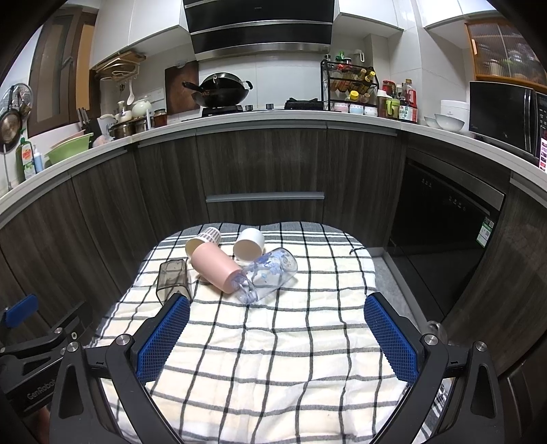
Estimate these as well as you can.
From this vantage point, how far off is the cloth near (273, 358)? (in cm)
Close to 28.7 centimetres.
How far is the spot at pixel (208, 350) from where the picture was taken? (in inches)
Looks like 11.6 inches.
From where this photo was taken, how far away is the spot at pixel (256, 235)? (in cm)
48.1 centimetres from the camera.
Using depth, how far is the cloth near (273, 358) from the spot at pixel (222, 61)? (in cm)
163.6 centimetres or so.
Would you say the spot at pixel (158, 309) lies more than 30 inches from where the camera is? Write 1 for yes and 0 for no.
0
